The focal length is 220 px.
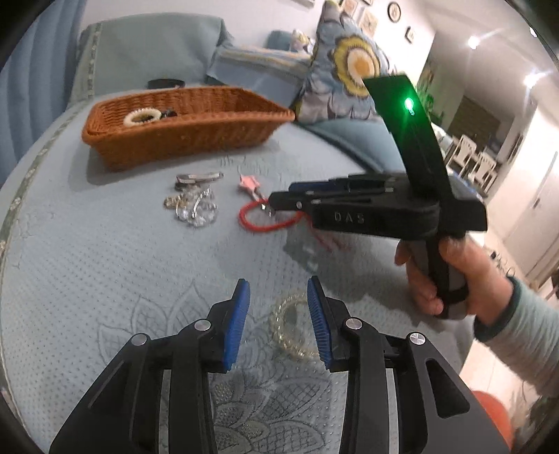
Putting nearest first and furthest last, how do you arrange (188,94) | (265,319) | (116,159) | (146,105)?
1. (265,319)
2. (116,159)
3. (146,105)
4. (188,94)

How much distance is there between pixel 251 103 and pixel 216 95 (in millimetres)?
77

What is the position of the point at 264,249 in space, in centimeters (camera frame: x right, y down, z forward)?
(-1.2, 1.6, 17.7)

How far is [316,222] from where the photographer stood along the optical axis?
14.1 cm

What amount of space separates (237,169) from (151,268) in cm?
16.2

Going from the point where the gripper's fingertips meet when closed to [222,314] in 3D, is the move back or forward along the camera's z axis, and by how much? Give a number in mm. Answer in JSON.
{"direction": "back", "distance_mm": 51}

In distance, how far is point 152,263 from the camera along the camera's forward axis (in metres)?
0.139

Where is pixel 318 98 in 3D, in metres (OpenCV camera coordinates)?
(0.096, -0.325, 0.450)

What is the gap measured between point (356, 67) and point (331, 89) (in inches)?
3.88

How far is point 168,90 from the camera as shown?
0.281 m

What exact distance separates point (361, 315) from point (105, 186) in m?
0.285

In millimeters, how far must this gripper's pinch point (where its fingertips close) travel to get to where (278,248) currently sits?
55

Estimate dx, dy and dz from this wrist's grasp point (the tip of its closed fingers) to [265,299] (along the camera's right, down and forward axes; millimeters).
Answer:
(-10, 13, 16)

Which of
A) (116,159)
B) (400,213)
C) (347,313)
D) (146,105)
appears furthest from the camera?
(146,105)

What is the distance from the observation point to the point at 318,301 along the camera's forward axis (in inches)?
3.76

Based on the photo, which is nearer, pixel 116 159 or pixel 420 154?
pixel 420 154

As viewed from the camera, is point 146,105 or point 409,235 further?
point 146,105

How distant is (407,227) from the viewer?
0.353 ft

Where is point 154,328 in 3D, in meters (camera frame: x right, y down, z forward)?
(-0.078, 0.061, 0.108)

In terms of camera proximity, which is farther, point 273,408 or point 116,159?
point 116,159

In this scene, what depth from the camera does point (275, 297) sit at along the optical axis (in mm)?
149

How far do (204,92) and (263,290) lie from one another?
1.230ft

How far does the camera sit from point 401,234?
111mm

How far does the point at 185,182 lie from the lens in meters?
0.199

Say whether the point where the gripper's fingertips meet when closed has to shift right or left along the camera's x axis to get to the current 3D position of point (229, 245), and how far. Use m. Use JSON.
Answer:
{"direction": "left", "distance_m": 0.040}

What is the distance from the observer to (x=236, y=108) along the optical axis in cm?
37.1

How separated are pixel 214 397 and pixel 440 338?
21.0cm
